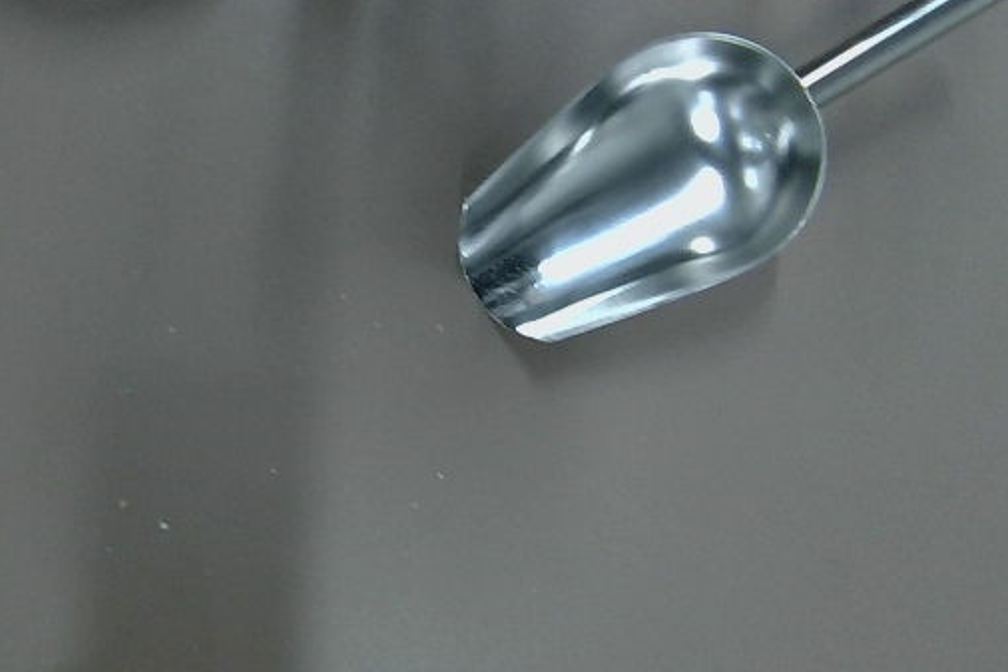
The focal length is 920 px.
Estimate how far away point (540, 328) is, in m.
0.374
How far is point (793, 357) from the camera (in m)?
0.387
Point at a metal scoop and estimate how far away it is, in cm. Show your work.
Pixel: (678, 172)
Edge pixels: (466, 274), (931, 41)
Span in pixels = sqrt((931 - 466)**2 + (274 - 41)**2) = 520 px
Real span ~ 20.1 cm
Distance from the camera = focal length * real span / span in pixels = 920 * 20.1 / 520 = 35.6 cm
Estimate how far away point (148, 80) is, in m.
0.400
